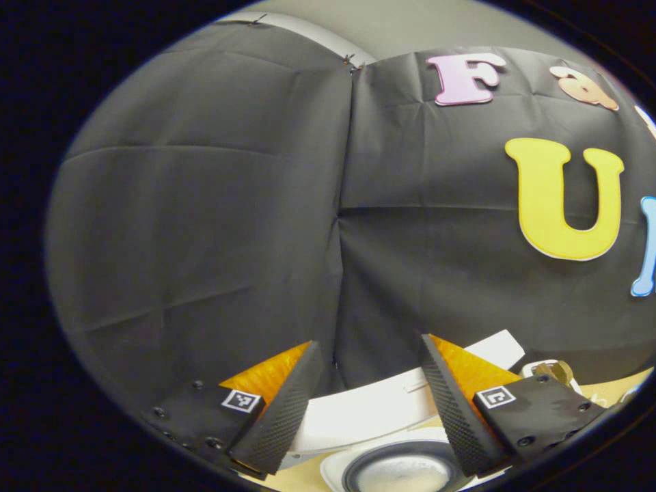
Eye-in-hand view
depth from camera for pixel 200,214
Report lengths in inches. Roughly 17.2 in.
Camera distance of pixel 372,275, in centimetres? Somewhere near 66.2 cm.
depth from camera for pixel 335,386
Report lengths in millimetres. Roughly 755 mm.
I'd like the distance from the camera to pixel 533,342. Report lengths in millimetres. 311 mm, roughly.
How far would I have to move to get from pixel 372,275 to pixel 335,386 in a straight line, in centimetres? Straight line: 59.8 cm.
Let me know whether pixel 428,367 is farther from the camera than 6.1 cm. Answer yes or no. yes
